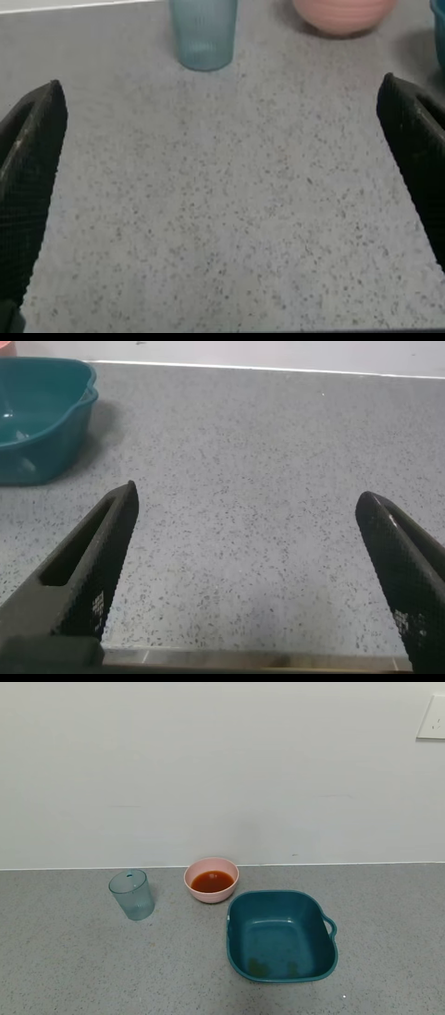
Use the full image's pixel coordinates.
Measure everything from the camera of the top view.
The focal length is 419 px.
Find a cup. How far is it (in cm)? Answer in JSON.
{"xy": [203, 16], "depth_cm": 46.1}
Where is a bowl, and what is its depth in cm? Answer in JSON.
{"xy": [347, 4], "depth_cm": 49.7}
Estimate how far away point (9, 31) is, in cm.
63.0
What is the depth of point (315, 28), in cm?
58.4
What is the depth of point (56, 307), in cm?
29.7
